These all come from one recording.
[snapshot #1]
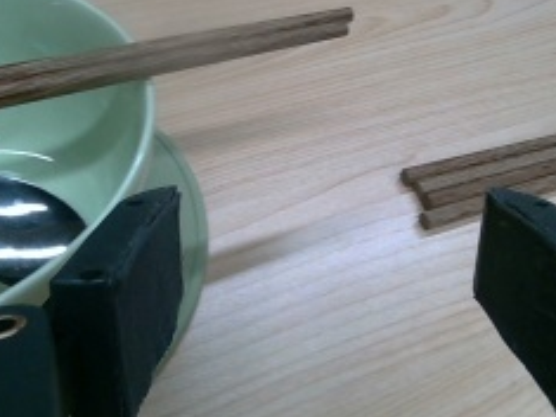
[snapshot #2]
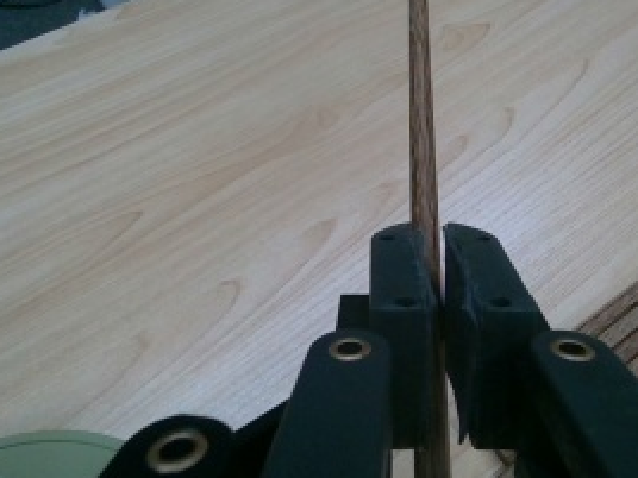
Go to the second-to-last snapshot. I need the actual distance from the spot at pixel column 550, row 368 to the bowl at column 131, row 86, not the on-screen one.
Approximately 124mm.
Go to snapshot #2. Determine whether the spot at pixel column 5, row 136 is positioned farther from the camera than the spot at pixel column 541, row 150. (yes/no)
Yes.
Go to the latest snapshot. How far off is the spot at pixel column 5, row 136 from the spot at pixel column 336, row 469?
Approximately 306mm.
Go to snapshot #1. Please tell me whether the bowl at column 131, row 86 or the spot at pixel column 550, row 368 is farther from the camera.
The bowl at column 131, row 86.
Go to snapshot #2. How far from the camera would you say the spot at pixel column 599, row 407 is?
Approximately 57mm.
